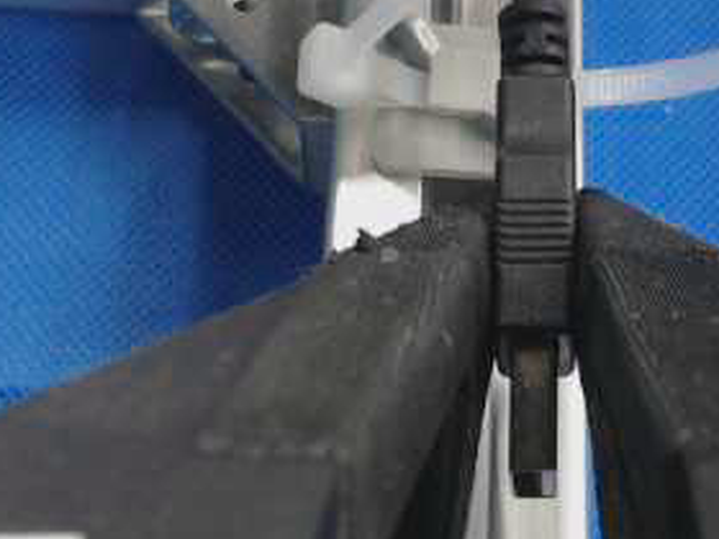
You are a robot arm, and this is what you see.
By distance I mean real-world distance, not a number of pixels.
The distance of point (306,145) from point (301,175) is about 0.4 inches.
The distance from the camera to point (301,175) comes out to 8.3 inches.
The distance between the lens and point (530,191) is 6.0 inches.
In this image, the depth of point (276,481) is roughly 2.9 inches.
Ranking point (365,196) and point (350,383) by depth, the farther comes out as point (365,196).
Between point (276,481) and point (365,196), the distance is 4.6 inches.
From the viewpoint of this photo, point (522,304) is 5.8 inches away.
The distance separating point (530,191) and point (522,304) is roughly 0.5 inches.
